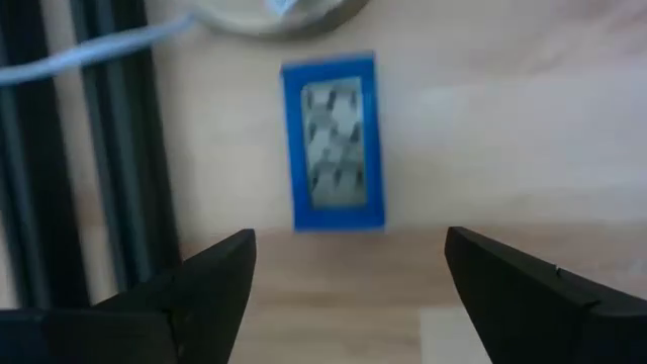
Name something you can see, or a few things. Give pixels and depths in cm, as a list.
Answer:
- black rail (111, 131): 14.6 cm

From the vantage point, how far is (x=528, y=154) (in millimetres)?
127

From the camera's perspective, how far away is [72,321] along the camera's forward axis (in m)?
0.038

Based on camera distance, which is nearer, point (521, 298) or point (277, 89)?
point (521, 298)

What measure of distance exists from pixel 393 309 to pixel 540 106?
0.102 meters

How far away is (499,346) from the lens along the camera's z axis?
0.080 metres

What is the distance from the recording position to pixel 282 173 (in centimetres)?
14.8

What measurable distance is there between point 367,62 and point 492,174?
0.219 ft

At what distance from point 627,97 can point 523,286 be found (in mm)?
99

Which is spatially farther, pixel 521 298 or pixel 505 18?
pixel 505 18

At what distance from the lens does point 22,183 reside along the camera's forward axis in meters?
0.157

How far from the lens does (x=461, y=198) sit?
0.439 ft

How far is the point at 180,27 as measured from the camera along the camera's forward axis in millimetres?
141

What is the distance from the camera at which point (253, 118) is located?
14.8 cm

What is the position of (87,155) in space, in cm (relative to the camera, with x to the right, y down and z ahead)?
(-12.1, -1.6, 16.5)

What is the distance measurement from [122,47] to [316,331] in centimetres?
15.3

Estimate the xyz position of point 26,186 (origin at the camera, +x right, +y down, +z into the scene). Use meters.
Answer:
(-0.145, 0.000, 0.157)

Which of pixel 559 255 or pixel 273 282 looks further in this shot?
pixel 273 282
